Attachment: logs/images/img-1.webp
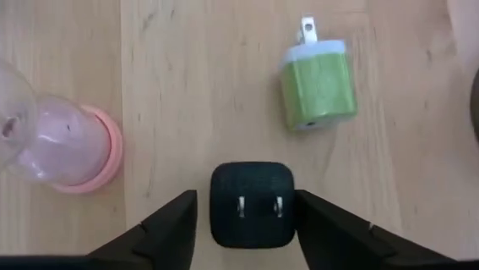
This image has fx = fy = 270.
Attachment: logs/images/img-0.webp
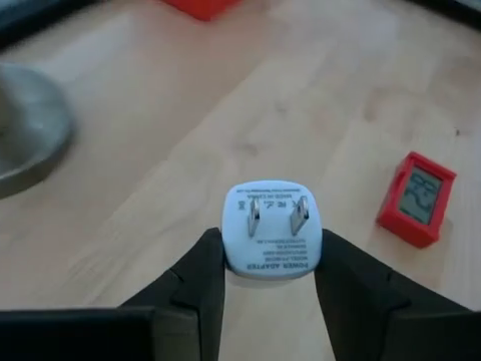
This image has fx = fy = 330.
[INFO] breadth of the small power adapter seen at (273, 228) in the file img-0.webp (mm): 29
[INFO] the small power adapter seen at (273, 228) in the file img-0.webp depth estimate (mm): 94
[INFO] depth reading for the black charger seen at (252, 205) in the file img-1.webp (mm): 96
